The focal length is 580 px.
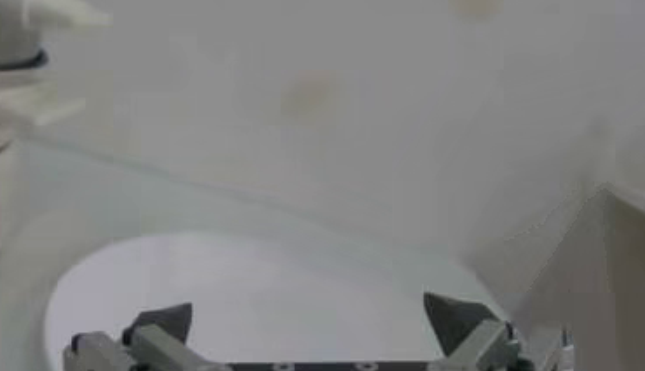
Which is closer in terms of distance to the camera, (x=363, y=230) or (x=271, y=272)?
(x=271, y=272)

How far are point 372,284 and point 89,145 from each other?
37.3cm

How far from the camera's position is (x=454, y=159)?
0.725 meters

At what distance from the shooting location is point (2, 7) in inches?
11.67

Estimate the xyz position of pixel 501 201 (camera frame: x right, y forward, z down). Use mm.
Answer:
(226, 747, 20)

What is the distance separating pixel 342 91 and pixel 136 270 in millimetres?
357

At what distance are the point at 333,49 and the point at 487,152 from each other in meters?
0.231

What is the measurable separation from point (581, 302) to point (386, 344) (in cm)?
44.6

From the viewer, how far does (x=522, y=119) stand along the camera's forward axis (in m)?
0.720

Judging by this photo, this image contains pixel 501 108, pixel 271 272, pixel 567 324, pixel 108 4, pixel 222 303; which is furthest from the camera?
pixel 567 324

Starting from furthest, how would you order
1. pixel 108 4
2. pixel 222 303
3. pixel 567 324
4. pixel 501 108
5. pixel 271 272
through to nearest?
1. pixel 567 324
2. pixel 501 108
3. pixel 108 4
4. pixel 271 272
5. pixel 222 303

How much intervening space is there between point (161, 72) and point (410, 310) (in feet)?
1.267

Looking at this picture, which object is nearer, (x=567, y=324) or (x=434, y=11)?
(x=434, y=11)

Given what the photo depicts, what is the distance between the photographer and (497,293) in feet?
2.563

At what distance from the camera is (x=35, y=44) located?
35.8cm

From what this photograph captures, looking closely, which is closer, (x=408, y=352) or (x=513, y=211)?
(x=408, y=352)

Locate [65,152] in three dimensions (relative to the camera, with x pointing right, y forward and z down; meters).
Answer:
(-0.306, 0.662, -0.039)

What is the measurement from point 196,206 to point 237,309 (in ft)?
0.703

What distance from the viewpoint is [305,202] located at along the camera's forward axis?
720 mm

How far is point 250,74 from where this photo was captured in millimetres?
671

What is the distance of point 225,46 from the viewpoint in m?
0.659

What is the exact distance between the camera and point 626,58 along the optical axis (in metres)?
0.713

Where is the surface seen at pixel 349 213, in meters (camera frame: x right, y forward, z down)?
(0.033, 0.729, 0.035)
